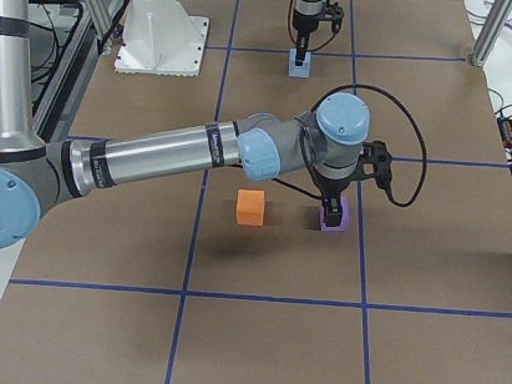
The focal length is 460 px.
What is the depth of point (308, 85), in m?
1.386
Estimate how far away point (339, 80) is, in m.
1.397
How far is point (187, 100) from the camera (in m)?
1.351
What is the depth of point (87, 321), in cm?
98.4
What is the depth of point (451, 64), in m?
1.440
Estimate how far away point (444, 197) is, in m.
1.163
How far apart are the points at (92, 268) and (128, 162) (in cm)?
43.5
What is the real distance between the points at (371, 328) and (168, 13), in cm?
100.2
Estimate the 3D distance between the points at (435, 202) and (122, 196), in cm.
78.8
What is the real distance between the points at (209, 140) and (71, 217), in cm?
55.8
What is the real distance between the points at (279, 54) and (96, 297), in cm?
88.6
